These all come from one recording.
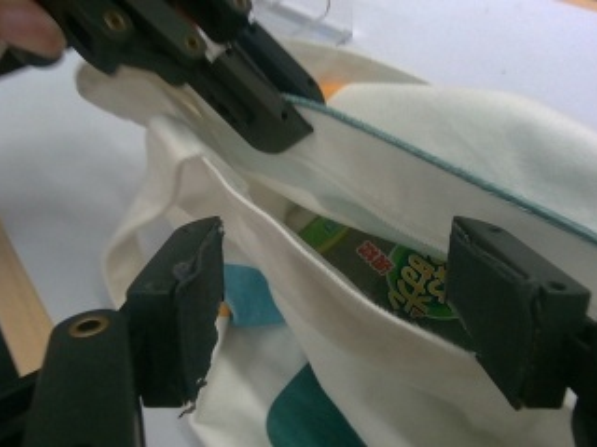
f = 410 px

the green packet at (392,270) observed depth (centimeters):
21.2
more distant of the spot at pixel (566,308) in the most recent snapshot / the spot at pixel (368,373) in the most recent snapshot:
spot at pixel (368,373) in the most recent snapshot
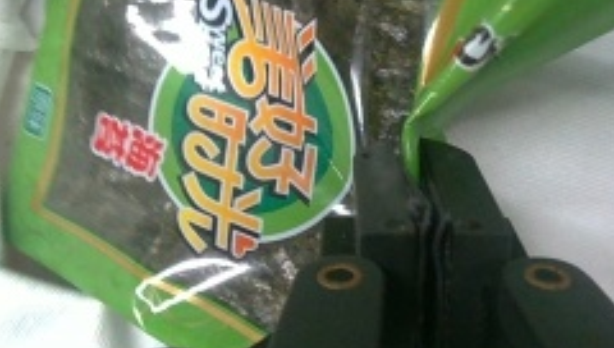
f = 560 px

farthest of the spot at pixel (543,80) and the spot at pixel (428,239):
spot at pixel (543,80)
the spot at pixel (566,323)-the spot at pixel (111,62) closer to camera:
spot at pixel (566,323)
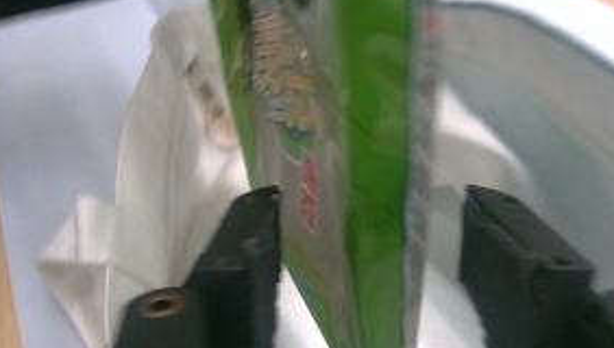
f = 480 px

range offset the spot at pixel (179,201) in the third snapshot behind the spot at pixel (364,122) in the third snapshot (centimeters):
12.9
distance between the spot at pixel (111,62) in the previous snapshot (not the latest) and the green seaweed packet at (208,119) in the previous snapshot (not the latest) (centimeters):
2.8
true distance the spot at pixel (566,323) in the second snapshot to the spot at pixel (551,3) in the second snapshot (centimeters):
4.4
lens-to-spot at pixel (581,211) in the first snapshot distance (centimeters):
18.3
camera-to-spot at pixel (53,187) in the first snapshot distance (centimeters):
31.2
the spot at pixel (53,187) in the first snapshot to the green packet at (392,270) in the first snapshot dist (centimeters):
26.3
